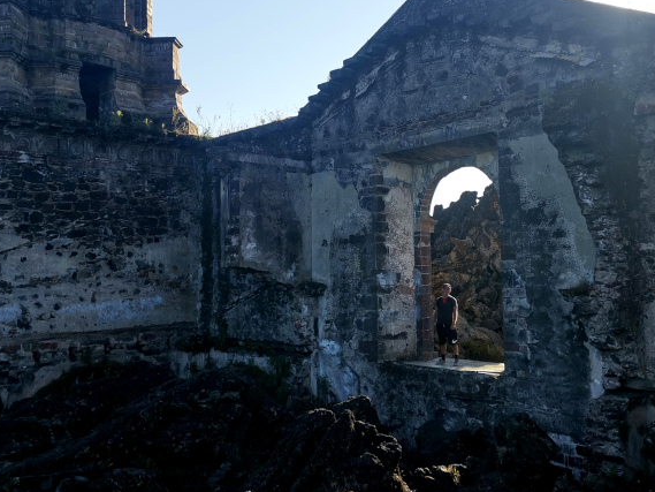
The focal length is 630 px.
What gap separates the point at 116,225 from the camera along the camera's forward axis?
10526 mm

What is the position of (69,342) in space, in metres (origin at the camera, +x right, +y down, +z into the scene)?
(-4.04, 1.51, 10.00)

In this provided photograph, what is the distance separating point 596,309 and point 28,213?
8082mm

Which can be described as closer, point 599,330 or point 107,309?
point 599,330

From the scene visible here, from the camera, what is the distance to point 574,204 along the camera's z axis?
22.4 ft

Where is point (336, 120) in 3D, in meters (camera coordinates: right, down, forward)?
(0.14, -1.93, 9.61)

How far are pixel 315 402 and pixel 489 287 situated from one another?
16.2 feet

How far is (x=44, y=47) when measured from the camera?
35.3 feet

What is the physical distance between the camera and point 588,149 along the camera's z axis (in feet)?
21.5

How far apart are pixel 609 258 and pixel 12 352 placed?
827cm

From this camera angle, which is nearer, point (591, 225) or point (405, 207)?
point (591, 225)

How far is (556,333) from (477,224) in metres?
7.10

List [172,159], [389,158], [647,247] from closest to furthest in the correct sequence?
[647,247] < [389,158] < [172,159]

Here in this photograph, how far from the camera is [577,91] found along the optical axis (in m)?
6.77

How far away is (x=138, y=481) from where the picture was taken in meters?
6.45

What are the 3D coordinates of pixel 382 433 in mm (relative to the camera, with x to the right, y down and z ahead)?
(573, 1933, 6610)

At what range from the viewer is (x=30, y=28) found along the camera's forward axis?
35.1ft

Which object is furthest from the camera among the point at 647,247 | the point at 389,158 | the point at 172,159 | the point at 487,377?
the point at 172,159

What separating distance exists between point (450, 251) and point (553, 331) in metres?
6.70

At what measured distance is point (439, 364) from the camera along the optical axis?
8.91 metres

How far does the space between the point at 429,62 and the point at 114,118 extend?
588 cm

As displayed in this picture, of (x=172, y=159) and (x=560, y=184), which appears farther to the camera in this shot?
(x=172, y=159)

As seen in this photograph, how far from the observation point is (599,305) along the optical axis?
642cm
